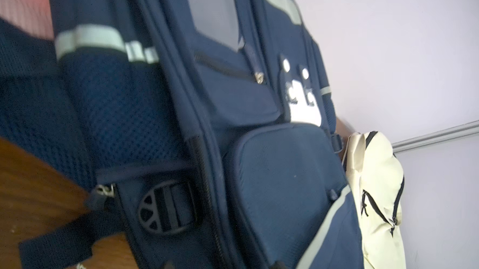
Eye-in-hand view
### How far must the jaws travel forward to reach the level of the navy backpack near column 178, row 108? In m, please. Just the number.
0.043

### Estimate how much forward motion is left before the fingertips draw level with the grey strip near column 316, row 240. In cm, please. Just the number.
4.4

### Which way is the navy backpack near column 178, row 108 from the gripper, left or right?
left

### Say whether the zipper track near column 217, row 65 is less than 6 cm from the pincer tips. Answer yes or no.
no

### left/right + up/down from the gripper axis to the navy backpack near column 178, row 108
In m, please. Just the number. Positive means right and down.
[-0.024, -0.061]

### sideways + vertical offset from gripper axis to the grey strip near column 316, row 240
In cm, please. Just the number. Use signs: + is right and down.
[8.4, 4.6]

